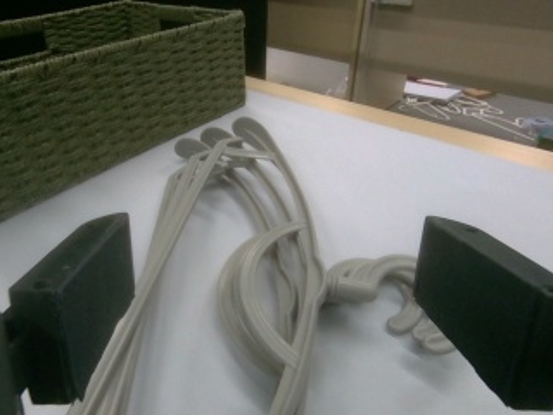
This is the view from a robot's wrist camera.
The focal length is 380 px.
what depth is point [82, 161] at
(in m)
0.356

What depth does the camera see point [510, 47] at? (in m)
1.417

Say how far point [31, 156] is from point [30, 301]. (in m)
0.317

